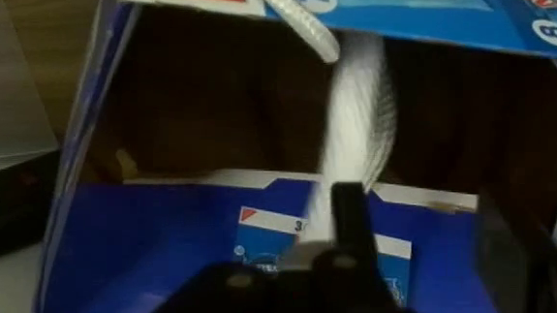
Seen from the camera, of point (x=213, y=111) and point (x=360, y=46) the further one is point (x=213, y=111).
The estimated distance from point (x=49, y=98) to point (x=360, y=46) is 34.3 cm.
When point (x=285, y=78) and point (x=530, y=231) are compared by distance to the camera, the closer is point (x=530, y=231).
